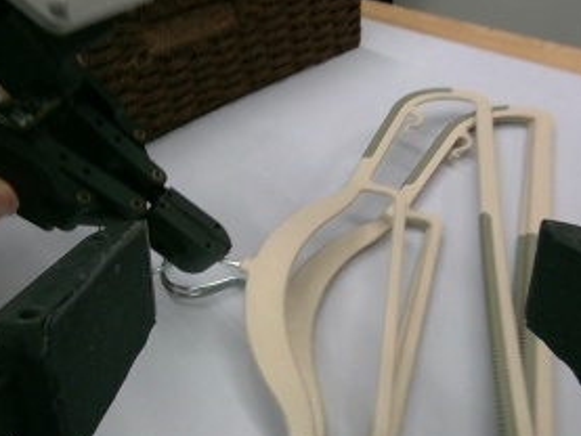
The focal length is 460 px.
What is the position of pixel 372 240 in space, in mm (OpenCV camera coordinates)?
(48, 13, 268)

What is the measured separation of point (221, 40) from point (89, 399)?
356 millimetres

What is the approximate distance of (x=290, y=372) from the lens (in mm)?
204

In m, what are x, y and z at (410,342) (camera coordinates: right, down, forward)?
(0.057, 0.060, 0.218)

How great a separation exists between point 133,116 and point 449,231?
25.6 centimetres

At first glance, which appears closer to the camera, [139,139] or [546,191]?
[139,139]

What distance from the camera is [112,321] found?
79 mm

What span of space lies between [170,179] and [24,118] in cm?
17.9

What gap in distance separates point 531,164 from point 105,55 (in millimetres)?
306

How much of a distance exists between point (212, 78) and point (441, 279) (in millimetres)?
260

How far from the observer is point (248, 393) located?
21.2 cm

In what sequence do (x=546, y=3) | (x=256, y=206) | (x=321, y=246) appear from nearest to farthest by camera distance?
1. (x=321, y=246)
2. (x=256, y=206)
3. (x=546, y=3)

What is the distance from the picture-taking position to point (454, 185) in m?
0.299

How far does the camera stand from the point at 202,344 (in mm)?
235

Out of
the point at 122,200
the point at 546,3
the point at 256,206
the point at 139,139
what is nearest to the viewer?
the point at 122,200

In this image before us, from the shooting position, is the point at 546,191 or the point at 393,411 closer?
the point at 393,411

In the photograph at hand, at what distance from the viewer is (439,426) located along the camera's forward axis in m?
0.190

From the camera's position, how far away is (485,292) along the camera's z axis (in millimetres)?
235

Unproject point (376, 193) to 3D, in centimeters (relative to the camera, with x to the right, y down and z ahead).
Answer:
(5.6, -1.6, 29.6)

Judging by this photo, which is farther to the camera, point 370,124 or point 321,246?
point 370,124

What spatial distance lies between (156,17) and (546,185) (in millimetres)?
297

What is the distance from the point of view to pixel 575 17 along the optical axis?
1.270m

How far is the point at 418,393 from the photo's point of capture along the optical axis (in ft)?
0.660
